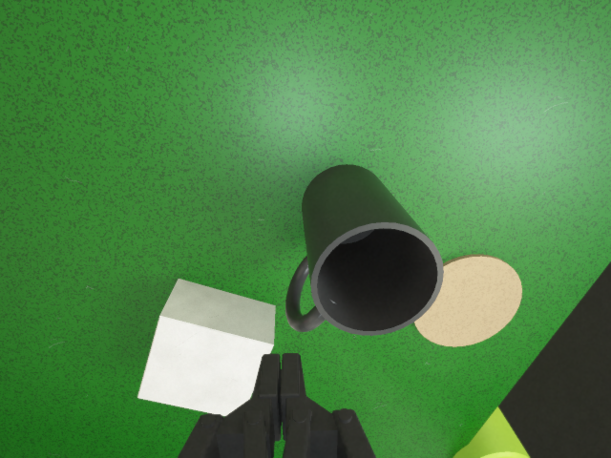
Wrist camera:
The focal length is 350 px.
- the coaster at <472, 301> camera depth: 30.8 cm
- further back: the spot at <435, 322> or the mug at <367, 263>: the spot at <435, 322>
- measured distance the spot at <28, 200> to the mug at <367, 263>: 24.8 cm
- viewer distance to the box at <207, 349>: 25.8 cm
